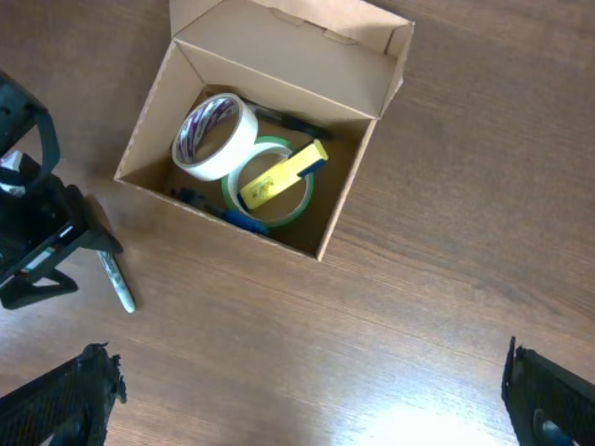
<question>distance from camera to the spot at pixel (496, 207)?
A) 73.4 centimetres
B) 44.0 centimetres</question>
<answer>B) 44.0 centimetres</answer>
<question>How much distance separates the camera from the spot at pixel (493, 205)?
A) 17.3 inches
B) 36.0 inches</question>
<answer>A) 17.3 inches</answer>
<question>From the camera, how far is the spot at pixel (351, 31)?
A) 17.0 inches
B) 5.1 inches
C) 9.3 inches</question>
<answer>A) 17.0 inches</answer>
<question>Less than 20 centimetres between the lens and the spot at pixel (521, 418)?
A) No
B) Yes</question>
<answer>B) Yes</answer>
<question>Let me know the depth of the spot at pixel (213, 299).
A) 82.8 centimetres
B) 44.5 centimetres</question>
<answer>B) 44.5 centimetres</answer>
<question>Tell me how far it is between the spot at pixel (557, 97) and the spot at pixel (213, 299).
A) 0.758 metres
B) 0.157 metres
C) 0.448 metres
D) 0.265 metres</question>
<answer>C) 0.448 metres</answer>
